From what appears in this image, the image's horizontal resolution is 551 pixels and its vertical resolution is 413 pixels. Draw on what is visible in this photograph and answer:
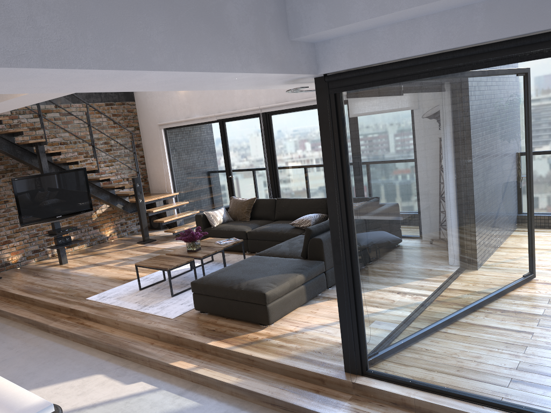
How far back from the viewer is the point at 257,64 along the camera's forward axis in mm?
2446

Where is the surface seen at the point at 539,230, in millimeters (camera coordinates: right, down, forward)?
(1371, 86, 2479)

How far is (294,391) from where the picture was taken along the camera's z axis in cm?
343

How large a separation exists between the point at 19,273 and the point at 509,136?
7.49 m

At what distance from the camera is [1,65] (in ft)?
4.88

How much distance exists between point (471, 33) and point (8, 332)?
572 cm

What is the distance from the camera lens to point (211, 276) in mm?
4864

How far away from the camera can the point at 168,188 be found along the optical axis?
32.0ft

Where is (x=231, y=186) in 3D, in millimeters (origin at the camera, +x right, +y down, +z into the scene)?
(-814, -495, 8745)

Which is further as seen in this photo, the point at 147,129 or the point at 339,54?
the point at 147,129

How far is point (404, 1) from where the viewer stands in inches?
87.9

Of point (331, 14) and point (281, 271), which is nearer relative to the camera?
point (331, 14)

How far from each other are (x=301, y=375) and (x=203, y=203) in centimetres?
616

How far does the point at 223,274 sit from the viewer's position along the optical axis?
4.85m

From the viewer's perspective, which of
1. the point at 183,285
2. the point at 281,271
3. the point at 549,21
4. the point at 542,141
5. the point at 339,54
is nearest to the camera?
the point at 549,21

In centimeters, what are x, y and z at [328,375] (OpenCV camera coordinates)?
(38, 115, 339)

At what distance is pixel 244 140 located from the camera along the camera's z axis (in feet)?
27.4

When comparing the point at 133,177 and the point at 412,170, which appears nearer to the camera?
the point at 412,170

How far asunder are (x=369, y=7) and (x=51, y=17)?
1.46 meters

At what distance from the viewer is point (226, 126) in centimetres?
855

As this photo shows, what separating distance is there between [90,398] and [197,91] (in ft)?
19.9

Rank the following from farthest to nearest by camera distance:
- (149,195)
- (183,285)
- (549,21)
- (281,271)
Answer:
(149,195)
(183,285)
(281,271)
(549,21)

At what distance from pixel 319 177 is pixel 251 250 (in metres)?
1.63
